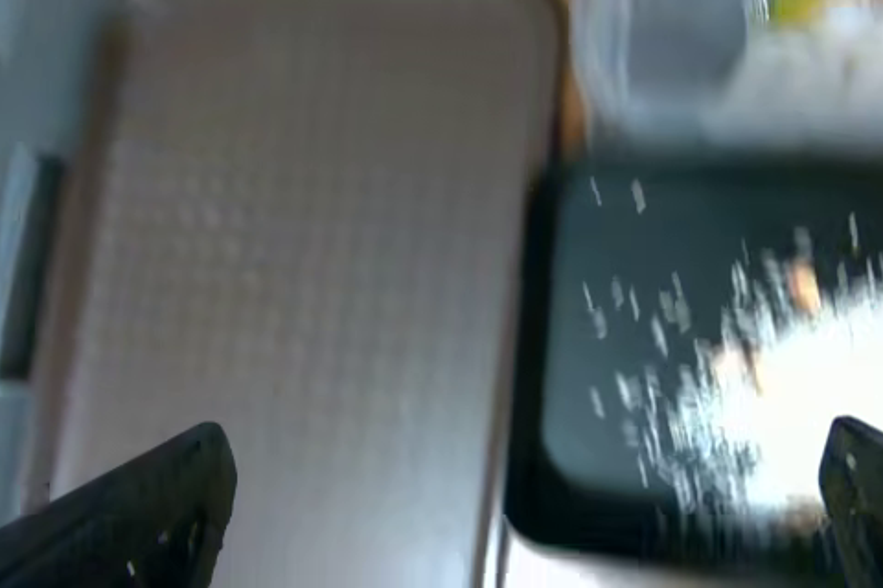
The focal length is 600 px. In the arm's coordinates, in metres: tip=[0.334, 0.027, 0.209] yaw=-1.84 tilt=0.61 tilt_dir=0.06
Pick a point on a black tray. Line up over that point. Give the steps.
Black tray: at (668, 386)
Going straight down, the gripper lands at: (608, 382)
Gap right in the image: about 0.029 m
Gap up in the image: about -0.001 m
Image right, in the arm's axes = (cos(yaw), sin(yaw)) = (cos(-1.84), sin(-1.84)) = (-0.266, -0.964)
Image up, in the arm's axes = (-sin(yaw), cos(yaw)) = (0.964, -0.266)
Move = gap right * image right + gap up * image up = 0.029 * (-0.266, -0.964) + (-0.001) * (0.964, -0.266) = (-0.009, -0.028) m
Goal = tip + move = (0.334, 0.027) + (-0.009, -0.028) = (0.325, -0.001) m
Distance to move = sqrt((-0.009)^2 + (-0.028)^2) = 0.029 m
Lined up before the move (within 0.02 m)? 0.029 >= 0.02, so no
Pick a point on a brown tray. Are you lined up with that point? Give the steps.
Brown tray: at (300, 239)
Going straight down, the gripper lands at: (608, 382)
Gap right in the image: about -0.175 m
Gap up in the image: about 0.077 m
Image right, in the arm's axes = (cos(yaw), sin(yaw)) = (cos(-1.84), sin(-1.84)) = (-0.266, -0.964)
Image up, in the arm's axes = (-sin(yaw), cos(yaw)) = (0.964, -0.266)
Move = gap right * image right + gap up * image up = -0.175 * (-0.266, -0.964) + 0.077 * (0.964, -0.266) = (0.121, 0.148) m
Goal = tip + move = (0.334, 0.027) + (0.121, 0.148) = (0.455, 0.175) m
Distance to move = sqrt(0.121^2 + 0.148^2) = 0.191 m
Lined up (within 0.02 m)? 0.191 >= 0.02, so no
